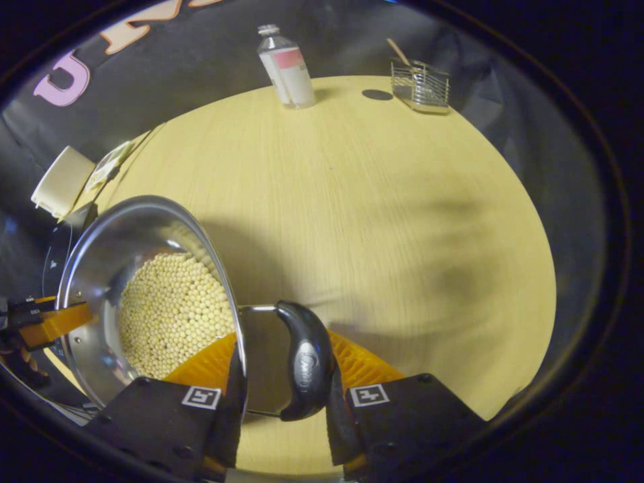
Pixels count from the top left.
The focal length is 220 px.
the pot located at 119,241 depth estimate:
159 mm
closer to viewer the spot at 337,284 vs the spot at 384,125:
the spot at 337,284
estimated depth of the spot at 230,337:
117 mm
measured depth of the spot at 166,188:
256 mm
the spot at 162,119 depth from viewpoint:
359 mm
